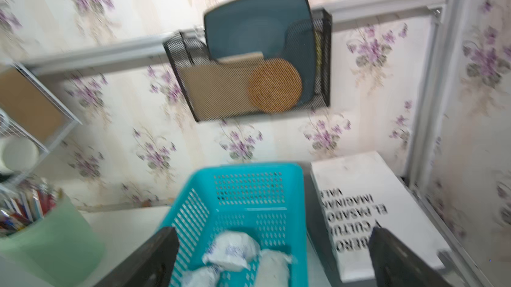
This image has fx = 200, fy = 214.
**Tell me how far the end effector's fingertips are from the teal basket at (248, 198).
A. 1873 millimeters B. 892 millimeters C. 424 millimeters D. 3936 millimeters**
C

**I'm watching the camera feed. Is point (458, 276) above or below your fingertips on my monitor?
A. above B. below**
B

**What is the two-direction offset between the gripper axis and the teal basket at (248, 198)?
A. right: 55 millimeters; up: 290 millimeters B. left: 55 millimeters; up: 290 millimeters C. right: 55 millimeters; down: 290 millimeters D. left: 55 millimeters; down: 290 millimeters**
D

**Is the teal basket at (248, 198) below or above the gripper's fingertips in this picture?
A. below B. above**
B

